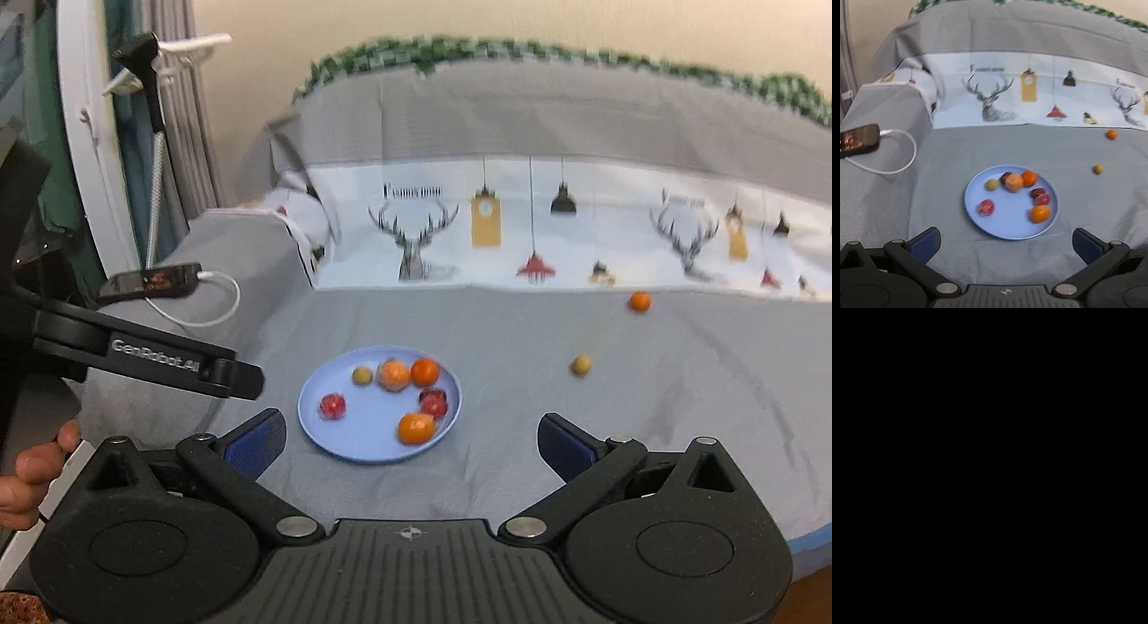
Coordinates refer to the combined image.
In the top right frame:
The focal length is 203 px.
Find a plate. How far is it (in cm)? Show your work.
Position in the image: (970, 200)
Opposite edges: (964, 202), (1057, 202)
Size in the image = 1057 - 964 = 93 px
Physical size ≈ 19.8 cm
Depth = focal length · physical size / size in the image = 203 · 19.8 / 93 = 43.2 cm
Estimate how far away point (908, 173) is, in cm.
39.3
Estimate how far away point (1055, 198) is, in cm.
43.5
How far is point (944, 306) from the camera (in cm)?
5.0
